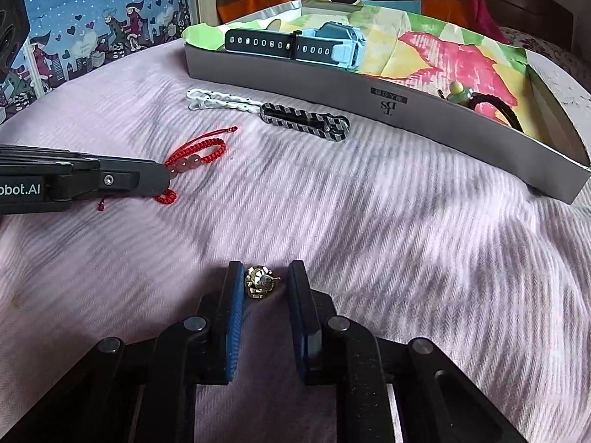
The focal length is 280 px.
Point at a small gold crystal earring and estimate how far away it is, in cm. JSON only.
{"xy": [258, 281], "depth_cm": 10.5}
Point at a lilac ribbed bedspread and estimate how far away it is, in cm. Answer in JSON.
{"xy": [397, 219], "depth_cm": 10.9}
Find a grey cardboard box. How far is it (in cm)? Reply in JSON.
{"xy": [397, 119], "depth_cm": 15.6}
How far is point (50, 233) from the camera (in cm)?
11.2
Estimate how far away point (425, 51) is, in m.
0.26
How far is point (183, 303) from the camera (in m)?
0.10
